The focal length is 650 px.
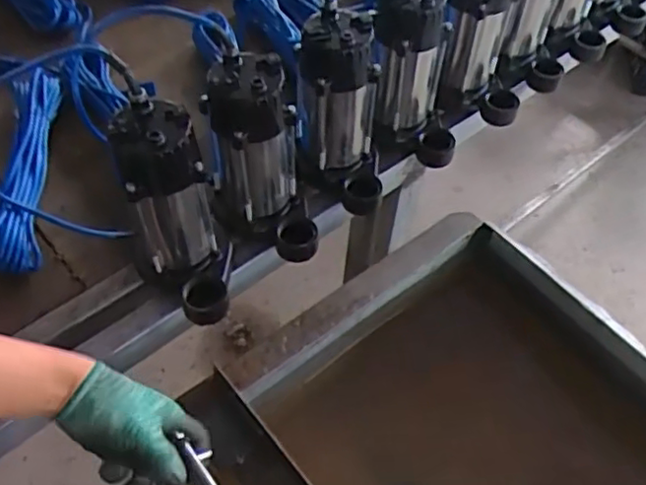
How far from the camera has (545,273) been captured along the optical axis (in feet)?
2.951

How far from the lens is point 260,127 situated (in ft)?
2.373

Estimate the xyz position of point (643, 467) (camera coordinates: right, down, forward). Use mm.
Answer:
(411, 289, 836)

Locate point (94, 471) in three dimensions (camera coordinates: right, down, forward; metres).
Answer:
(-0.507, 0.507, 1.442)

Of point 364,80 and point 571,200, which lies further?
point 571,200

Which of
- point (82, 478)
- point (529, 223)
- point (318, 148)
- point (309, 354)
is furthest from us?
point (529, 223)

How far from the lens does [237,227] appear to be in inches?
34.92

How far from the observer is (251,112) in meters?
0.717

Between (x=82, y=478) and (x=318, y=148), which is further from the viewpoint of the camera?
(x=82, y=478)

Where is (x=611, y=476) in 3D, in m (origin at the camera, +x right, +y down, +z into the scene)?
(0.371, 0.301, 0.838)

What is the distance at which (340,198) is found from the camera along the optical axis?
3.048ft

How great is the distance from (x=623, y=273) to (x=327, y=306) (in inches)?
52.60

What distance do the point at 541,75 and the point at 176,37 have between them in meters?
0.639

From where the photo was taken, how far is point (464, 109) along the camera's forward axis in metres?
1.068

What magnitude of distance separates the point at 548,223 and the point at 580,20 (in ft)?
3.084

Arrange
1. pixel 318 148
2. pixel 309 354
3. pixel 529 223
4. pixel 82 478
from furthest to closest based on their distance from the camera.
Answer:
pixel 529 223
pixel 82 478
pixel 318 148
pixel 309 354

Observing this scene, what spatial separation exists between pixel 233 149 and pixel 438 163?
1.154 feet

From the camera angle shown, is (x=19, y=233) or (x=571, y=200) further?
(x=571, y=200)

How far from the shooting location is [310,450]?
89.4 centimetres

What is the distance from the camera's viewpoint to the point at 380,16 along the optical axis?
0.888m

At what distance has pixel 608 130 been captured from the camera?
2.290 meters

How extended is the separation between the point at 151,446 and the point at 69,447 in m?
0.972

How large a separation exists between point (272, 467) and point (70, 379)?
0.813 ft
